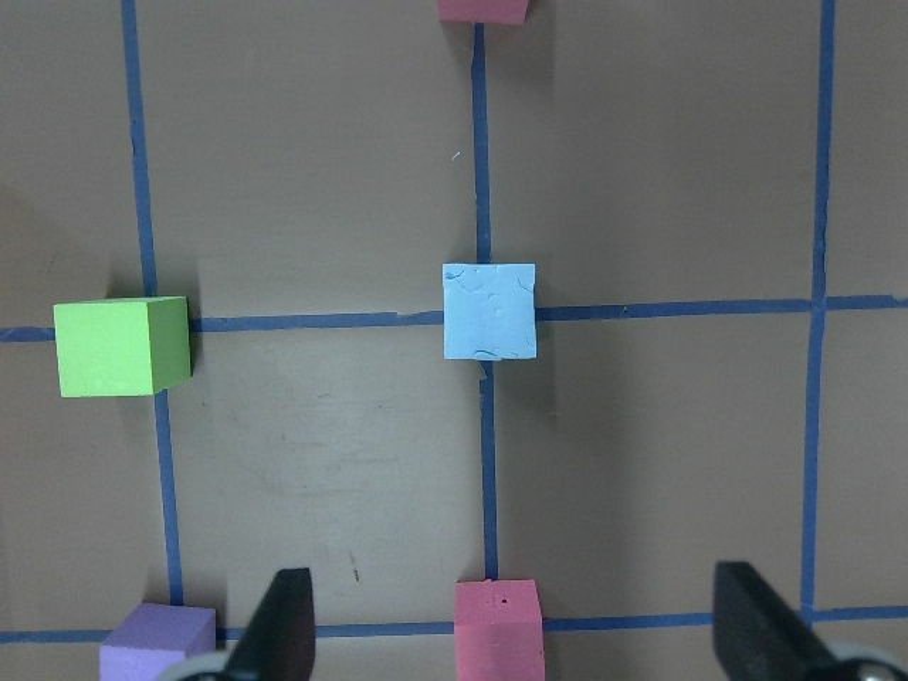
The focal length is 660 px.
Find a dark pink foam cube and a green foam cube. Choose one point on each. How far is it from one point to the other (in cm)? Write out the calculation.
Dark pink foam cube: pixel (501, 624), depth ≈ 43.9 cm
Green foam cube: pixel (122, 344), depth ≈ 41.0 cm
Gap in the image plane ≈ 30.4 cm
Depth gap = 43.9 - 41.0 = 2.9 cm
Straight-line distance = √(gap in the image plane² + depth gap²) = √(30.4² + 2.9²) = 30.5 cm
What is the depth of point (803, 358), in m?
0.479
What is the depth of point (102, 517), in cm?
49.0
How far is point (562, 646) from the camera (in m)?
0.502
